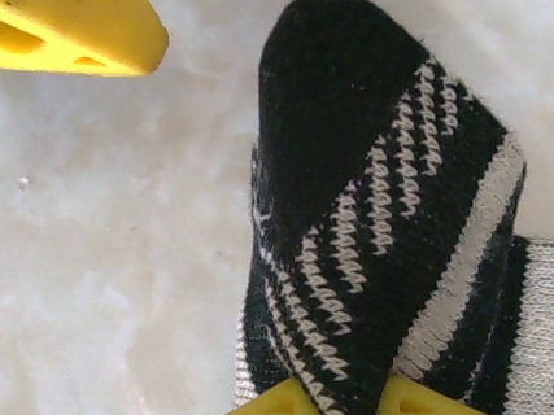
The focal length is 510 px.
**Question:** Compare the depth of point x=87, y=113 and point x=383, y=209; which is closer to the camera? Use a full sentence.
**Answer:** Of point x=87, y=113 and point x=383, y=209, the shallower in depth is point x=383, y=209.

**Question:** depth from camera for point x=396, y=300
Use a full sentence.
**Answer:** From the look of it, point x=396, y=300 is 8.5 cm from the camera.

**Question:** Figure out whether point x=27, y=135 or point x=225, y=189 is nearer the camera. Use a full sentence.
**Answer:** Comparing point x=225, y=189 with point x=27, y=135, the nearer to the camera is point x=225, y=189.

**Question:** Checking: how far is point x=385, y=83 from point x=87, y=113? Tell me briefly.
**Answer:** Point x=385, y=83 and point x=87, y=113 are 11.3 cm apart.

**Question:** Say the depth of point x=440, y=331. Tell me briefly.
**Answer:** The depth of point x=440, y=331 is 9.2 cm.

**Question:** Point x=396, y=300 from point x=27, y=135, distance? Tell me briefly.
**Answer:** The 3D distance between point x=396, y=300 and point x=27, y=135 comes to 13.6 cm.

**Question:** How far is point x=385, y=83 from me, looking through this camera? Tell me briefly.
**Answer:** Point x=385, y=83 sits 8.7 cm from the camera.

